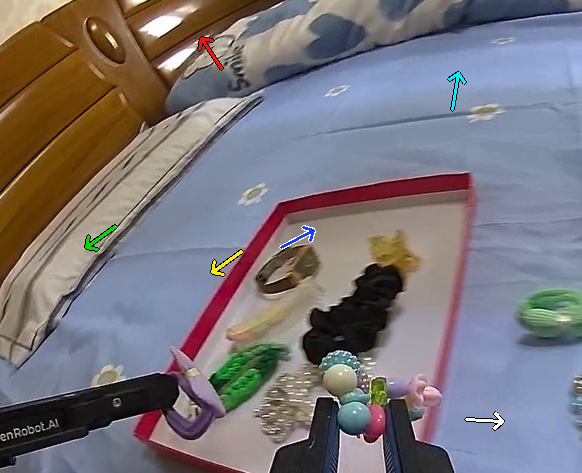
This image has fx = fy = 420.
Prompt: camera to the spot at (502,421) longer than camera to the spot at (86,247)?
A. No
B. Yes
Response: A.

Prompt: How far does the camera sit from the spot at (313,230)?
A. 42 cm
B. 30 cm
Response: A.

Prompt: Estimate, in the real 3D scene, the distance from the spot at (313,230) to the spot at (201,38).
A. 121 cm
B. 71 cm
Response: A.

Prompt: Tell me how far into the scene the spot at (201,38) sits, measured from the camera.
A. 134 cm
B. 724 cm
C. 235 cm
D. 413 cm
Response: A.

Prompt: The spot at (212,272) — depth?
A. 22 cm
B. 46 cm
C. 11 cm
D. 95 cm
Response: B.

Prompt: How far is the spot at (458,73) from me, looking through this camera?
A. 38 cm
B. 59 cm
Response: B.

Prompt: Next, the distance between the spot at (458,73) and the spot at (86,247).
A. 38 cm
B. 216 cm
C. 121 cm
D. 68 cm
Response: D.

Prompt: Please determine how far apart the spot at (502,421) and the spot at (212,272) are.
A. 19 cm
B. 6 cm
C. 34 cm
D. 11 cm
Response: C.

